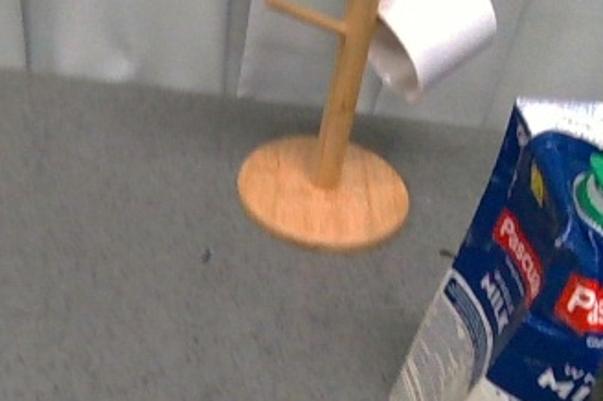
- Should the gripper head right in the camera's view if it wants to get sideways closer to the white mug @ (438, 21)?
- Yes.
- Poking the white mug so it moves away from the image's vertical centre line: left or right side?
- Left.
